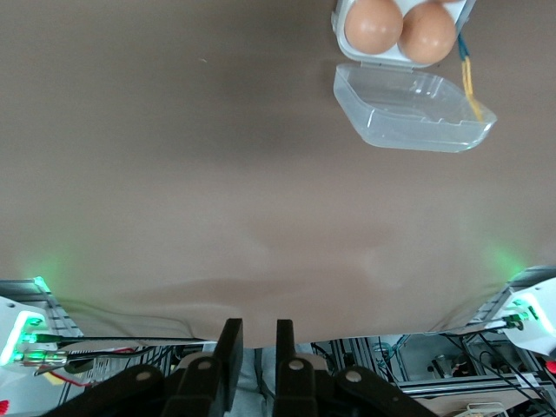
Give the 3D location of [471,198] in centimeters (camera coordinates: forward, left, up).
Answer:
(48.7, -27.8, 2.0)

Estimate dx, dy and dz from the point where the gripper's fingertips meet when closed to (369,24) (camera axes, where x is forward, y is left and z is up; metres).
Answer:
(0.084, -0.076, 0.202)

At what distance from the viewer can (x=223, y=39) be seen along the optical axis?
295 millimetres

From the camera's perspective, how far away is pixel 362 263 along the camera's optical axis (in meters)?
0.580

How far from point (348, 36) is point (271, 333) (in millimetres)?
631

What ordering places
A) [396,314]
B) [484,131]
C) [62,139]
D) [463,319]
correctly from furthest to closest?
[463,319], [396,314], [62,139], [484,131]

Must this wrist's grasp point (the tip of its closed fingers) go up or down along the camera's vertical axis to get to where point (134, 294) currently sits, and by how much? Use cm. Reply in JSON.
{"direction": "down", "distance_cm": 7.6}

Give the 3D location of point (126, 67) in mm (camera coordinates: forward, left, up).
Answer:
(303, 140, 131)

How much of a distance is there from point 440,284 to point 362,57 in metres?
0.538

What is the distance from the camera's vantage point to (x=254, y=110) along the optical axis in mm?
349

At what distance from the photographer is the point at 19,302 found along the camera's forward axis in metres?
0.547

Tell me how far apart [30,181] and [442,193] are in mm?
521

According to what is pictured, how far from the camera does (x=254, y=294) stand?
24.10 inches

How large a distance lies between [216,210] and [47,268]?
278mm

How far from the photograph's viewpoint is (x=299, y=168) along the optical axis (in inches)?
16.22

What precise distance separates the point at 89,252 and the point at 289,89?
0.364 m

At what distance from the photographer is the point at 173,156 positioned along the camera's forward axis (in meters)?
0.377

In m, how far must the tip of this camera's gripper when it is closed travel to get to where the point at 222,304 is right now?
0.484

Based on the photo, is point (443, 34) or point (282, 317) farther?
point (282, 317)

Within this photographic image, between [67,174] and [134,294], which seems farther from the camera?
[134,294]

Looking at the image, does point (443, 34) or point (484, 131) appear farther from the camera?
point (443, 34)

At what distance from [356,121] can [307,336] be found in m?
0.642

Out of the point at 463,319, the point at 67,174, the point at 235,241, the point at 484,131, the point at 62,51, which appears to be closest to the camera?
the point at 484,131

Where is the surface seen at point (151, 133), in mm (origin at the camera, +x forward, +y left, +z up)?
(353, 136, 83)

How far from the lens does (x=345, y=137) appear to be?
38.6cm

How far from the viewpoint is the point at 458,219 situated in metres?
0.520

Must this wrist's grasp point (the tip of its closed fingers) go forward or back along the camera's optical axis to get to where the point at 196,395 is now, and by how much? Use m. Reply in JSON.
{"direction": "back", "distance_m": 0.069}
